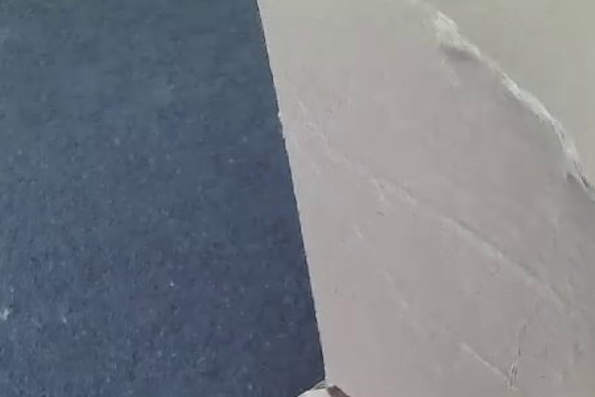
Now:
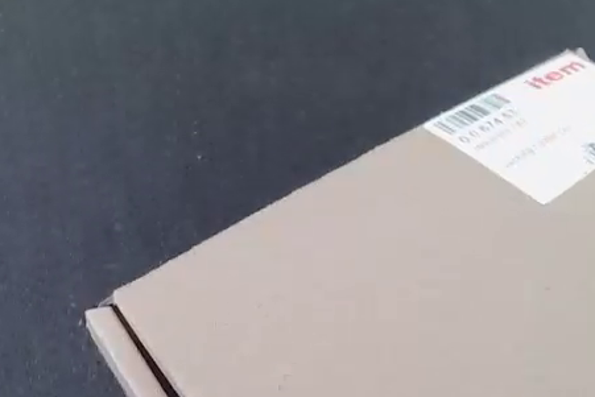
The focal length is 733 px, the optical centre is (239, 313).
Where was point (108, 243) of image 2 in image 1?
[281, 323]
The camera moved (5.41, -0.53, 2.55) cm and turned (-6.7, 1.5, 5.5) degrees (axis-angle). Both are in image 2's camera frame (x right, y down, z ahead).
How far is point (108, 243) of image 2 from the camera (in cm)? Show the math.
Match in image 1: (281, 323)
Lens distortion: small
With the camera's turn undone = (281, 323) rotated by (6.7, -1.5, -5.5) degrees = (259, 234)
Disparity in x = 259 − 108 = 151 px
Pixels from centre = 259 − 239 = 20 px
Depth = (focal length × move right − pixels from centre × move ahead) ÷ disparity = (733 × 5.41 − 20 × 2.55) ÷ 151 = (3965.53 − 51) ÷ 151 = 3914.53 ÷ 151 = 25.9 cm
